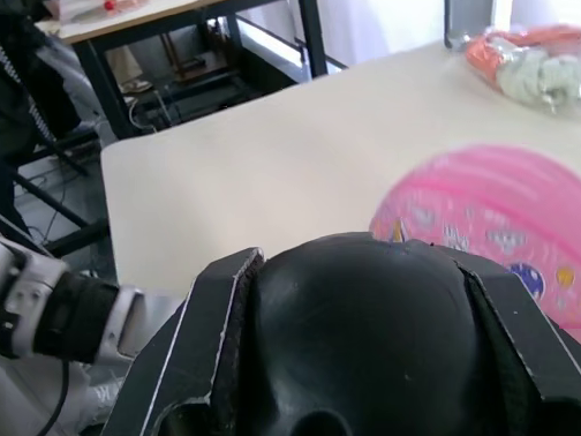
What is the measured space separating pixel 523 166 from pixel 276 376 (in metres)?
0.27

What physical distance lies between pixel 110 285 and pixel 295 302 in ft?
0.94

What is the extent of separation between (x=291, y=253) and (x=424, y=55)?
89.1cm

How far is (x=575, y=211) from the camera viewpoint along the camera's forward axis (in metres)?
0.26

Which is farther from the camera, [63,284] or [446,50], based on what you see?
[446,50]

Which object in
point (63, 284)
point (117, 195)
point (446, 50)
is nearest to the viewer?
point (63, 284)

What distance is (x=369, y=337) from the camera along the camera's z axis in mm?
62

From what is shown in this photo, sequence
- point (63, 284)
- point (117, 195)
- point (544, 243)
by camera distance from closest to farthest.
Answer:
point (544, 243) < point (63, 284) < point (117, 195)

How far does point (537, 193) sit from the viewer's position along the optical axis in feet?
0.87

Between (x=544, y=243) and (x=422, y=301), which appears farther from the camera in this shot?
(x=544, y=243)

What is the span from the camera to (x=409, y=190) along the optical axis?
303 mm

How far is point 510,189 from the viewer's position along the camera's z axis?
26.8cm

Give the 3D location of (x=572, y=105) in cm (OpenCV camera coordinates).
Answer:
(38.6, -15.4, 60.2)

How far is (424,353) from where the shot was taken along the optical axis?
0.06m

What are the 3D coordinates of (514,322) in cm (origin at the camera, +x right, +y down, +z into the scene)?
(3.3, 1.5, 6.4)

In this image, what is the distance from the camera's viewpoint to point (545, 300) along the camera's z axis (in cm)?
24.5

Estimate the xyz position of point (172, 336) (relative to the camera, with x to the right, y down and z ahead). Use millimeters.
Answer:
(-17, 18, 66)

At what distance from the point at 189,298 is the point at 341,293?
25 mm

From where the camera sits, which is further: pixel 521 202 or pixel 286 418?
pixel 521 202

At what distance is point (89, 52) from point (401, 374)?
1526mm

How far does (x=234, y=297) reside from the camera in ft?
0.24

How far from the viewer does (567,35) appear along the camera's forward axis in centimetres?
67.6
